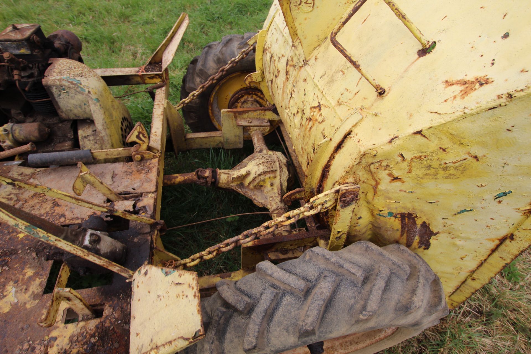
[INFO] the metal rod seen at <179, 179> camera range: 1921 mm
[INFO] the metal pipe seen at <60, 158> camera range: 1736 mm
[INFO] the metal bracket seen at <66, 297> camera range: 1259 mm
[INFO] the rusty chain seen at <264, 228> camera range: 1393 mm
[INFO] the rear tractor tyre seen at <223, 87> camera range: 2391 mm
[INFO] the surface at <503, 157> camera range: 1046 mm
